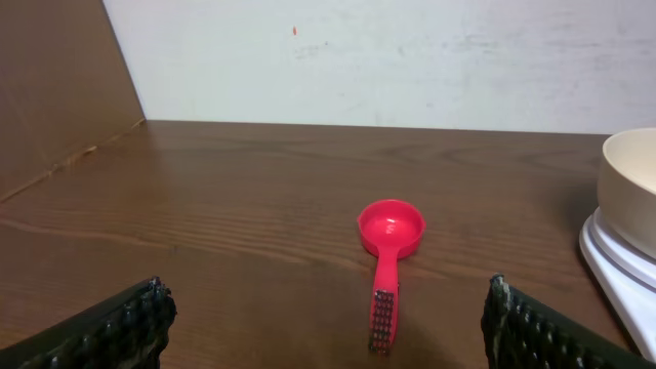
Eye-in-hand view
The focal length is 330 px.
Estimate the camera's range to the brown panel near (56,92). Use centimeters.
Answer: 52.9 centimeters
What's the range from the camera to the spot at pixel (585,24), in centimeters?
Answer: 47.3 centimeters
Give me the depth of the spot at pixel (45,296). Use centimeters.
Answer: 31.2 centimeters
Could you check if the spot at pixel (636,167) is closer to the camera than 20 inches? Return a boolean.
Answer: true
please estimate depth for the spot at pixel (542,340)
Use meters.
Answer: 0.075 meters
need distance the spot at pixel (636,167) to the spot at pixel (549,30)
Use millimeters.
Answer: 268 millimeters
